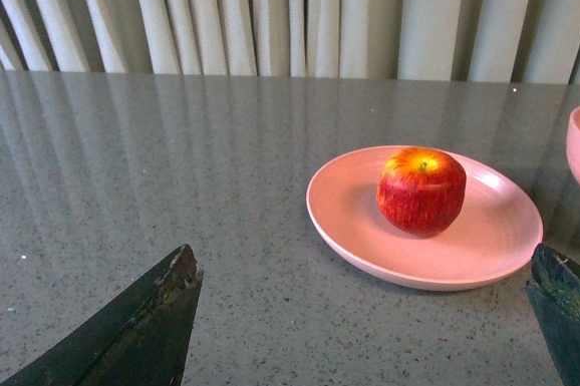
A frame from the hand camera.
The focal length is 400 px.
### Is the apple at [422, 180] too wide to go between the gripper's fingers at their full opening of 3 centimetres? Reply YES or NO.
YES

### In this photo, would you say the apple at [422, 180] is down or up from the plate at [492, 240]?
Up

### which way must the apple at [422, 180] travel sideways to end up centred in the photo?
Left

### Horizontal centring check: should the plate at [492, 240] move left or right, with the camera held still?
Left

